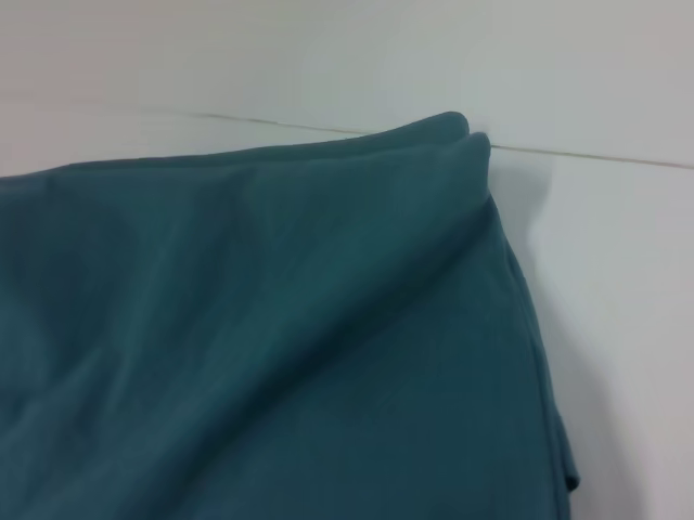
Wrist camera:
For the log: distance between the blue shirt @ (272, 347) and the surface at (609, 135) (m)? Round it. About 0.19 m
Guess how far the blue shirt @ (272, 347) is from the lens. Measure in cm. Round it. About 27 cm
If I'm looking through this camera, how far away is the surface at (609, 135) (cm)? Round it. About 32 cm
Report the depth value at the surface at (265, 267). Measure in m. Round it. About 0.30 m
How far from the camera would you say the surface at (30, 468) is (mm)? About 260 mm
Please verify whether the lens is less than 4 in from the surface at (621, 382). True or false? False
